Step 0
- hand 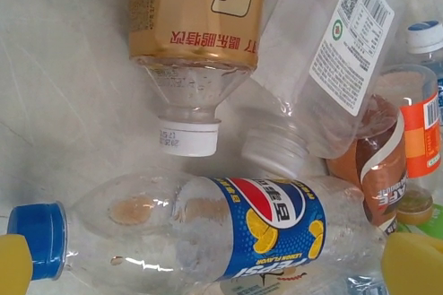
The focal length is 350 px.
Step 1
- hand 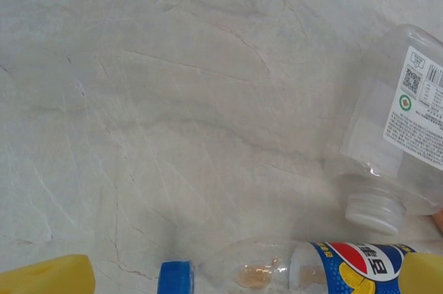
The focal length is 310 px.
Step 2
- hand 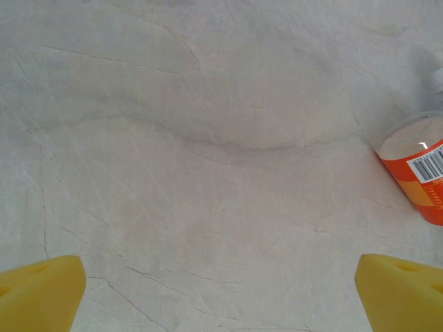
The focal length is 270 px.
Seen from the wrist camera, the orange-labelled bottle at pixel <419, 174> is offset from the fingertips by 0.16 m to the right.
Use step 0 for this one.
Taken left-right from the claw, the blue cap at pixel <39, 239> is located 0.06 m to the left.
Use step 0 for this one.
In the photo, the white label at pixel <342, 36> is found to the right of the gripper.
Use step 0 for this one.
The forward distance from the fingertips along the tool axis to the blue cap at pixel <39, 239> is 0.03 m.
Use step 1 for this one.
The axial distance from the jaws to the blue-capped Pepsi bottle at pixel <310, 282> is 0.06 m.
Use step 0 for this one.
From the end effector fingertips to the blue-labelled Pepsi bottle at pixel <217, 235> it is 0.08 m.
